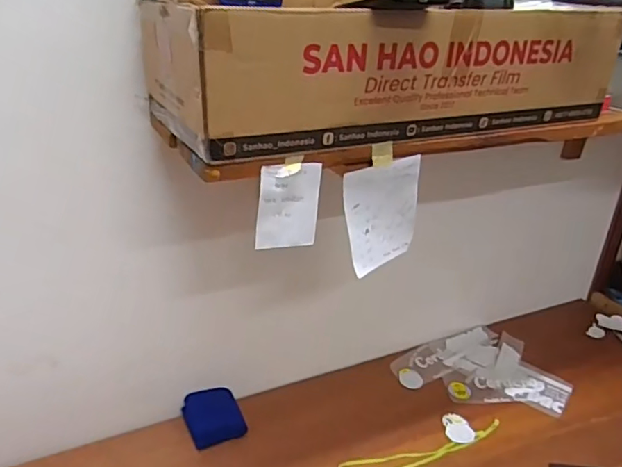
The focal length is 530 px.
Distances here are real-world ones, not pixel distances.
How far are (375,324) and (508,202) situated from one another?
46.7cm

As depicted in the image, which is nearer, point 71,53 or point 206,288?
point 71,53

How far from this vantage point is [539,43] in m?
0.715

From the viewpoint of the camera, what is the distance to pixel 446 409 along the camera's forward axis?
1177 mm

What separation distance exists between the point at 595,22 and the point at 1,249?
987 millimetres

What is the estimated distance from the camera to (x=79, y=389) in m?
1.033

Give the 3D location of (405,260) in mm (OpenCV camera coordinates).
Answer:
(229, 65, 1285)

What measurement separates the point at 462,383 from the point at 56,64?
1.069m

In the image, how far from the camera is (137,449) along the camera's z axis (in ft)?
3.384

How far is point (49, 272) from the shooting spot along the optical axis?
0.951 meters

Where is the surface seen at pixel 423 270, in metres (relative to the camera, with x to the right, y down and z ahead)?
(0.278, 0.093, 1.318)

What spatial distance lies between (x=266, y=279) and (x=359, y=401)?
0.348 m

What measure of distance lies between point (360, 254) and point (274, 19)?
31.3 centimetres

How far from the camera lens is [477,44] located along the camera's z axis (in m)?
0.670

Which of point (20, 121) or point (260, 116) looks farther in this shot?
point (20, 121)

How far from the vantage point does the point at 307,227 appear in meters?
0.661

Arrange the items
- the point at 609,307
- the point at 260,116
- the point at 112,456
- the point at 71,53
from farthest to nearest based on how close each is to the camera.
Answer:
the point at 609,307 > the point at 112,456 > the point at 71,53 > the point at 260,116

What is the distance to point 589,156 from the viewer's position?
139.0 cm

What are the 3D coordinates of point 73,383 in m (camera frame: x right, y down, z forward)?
(-0.467, 0.294, 1.024)

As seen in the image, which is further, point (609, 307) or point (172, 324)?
point (609, 307)

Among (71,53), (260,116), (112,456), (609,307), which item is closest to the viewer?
(260,116)

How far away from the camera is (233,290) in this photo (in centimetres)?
110.8

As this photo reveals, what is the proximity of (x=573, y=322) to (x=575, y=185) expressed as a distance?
384mm
